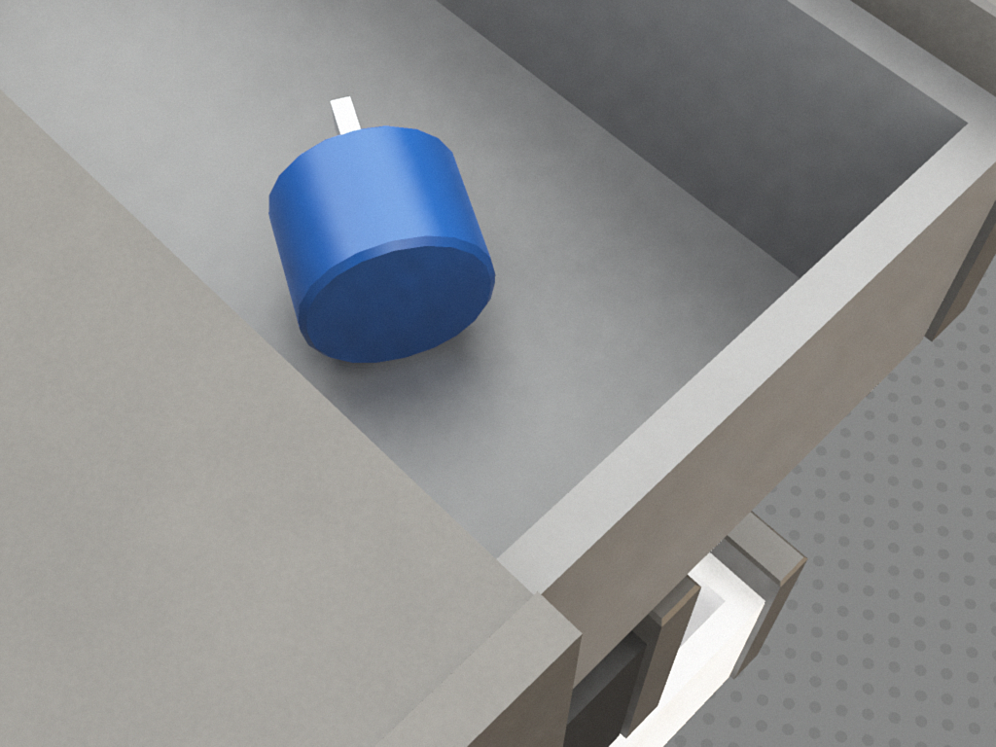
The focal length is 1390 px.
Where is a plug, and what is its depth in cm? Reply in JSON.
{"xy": [378, 242], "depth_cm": 25.4}
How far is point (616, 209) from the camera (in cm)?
30.8
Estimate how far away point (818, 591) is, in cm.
68.2
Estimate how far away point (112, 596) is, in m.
0.17
